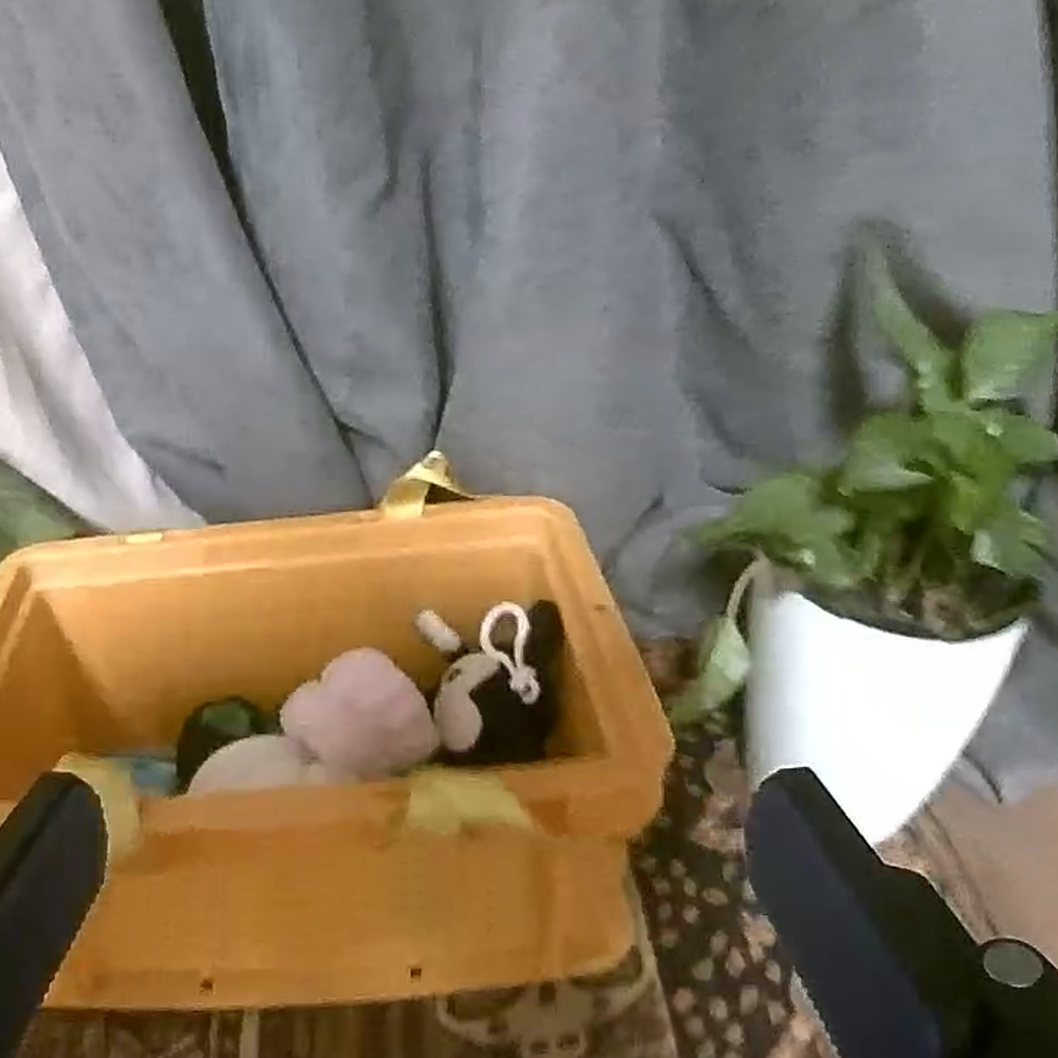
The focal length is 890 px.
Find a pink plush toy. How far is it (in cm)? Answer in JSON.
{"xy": [358, 719], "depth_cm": 37.1}
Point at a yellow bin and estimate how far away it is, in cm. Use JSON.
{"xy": [270, 895], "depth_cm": 32.4}
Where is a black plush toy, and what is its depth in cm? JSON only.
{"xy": [495, 699], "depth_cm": 38.9}
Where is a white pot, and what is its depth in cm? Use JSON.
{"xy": [879, 712], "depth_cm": 34.9}
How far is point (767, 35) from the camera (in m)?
0.343
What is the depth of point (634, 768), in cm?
29.3
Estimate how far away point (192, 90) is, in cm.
36.0
